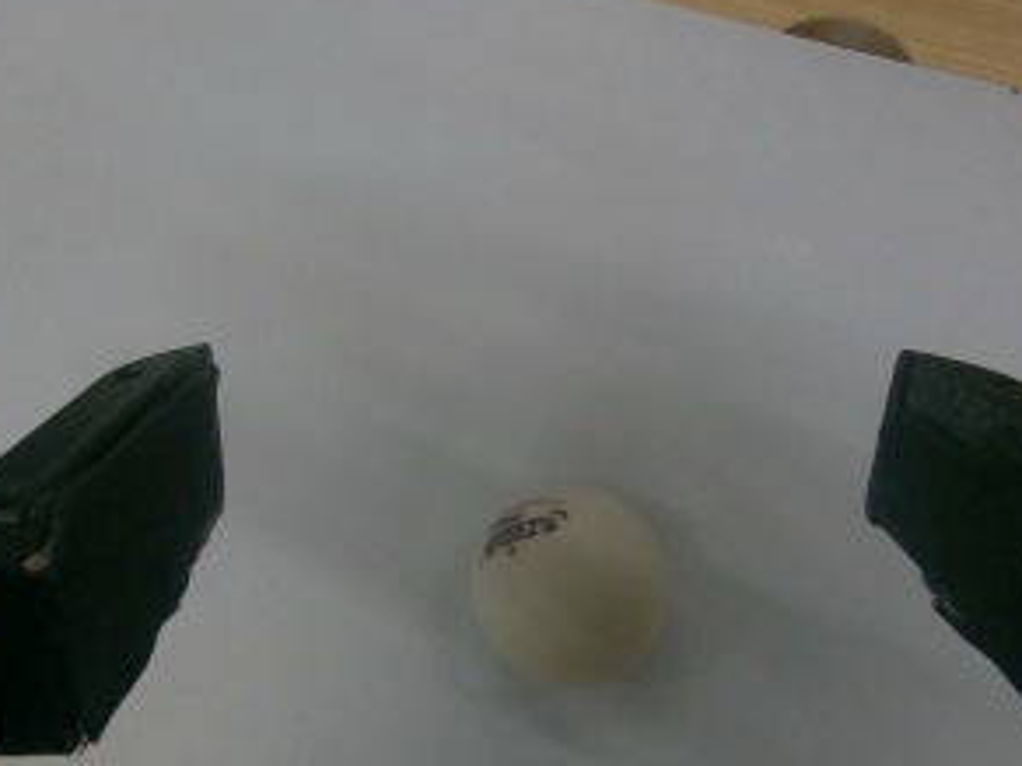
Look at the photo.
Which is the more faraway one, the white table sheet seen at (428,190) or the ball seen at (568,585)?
The white table sheet

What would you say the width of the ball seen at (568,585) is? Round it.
4 cm

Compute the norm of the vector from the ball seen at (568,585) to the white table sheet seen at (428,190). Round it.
13 cm

